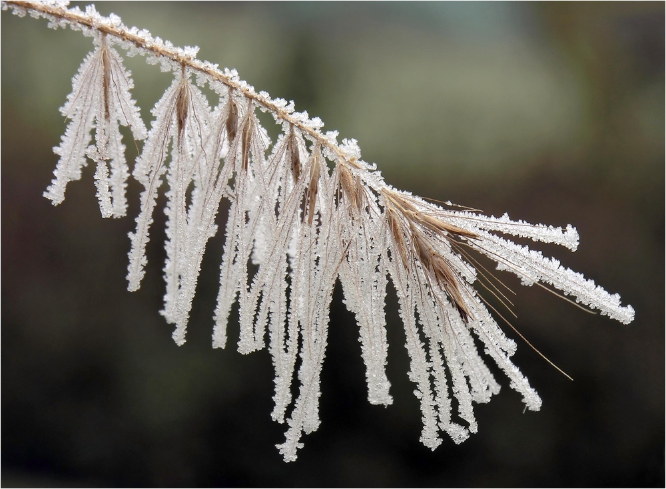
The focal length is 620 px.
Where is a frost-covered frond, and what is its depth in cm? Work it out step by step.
Position in the image: (105, 118)
Endpoints: (102, 216), (105, 35)
Apparent span = sqrt((105 - 102)^2 + (216 - 35)^2) = 181 px
Physical span: about 2.9 cm
Depth = focal length * physical span / apparent span = 620 * 2.9 / 181 = 9.9 cm
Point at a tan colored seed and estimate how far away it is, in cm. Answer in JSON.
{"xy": [232, 120], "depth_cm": 9.9}
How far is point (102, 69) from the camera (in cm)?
10.0
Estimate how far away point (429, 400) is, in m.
0.097
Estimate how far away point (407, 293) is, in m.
0.096
